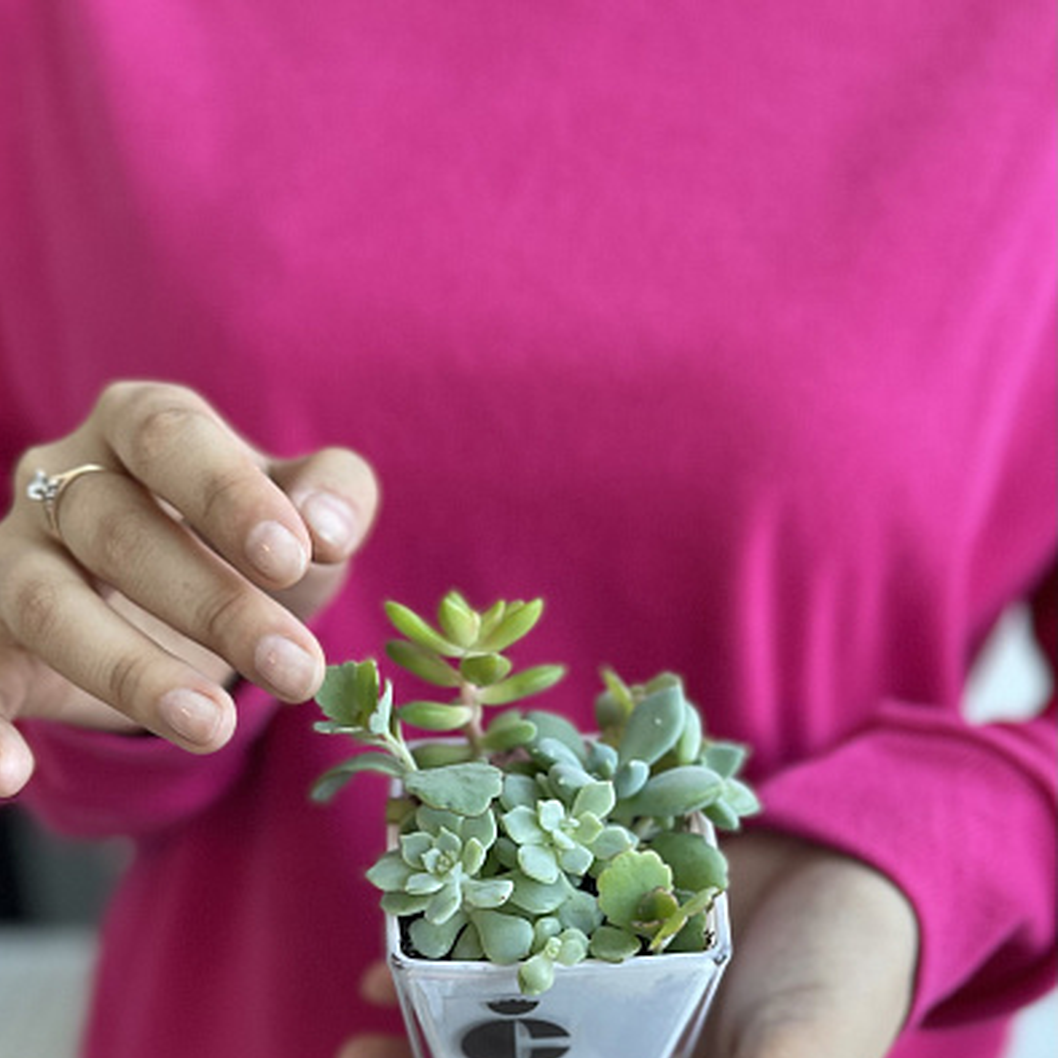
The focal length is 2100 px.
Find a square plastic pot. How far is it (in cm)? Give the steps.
Pixel: (557, 1040)
Edge pixels: (414, 1056), (702, 1021)
Apparent span = sqrt((702 - 414)^2 + (1056 - 1021)^2) = 290 px
Actual span: about 6.3 cm
Distance = focal length * actual span / apparent span = 2100 * 6.3 / 290 = 45.6 cm
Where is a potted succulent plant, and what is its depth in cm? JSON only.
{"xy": [543, 876], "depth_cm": 40.7}
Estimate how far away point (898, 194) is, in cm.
53.0
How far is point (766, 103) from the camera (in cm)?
53.8
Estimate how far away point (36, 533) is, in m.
0.441
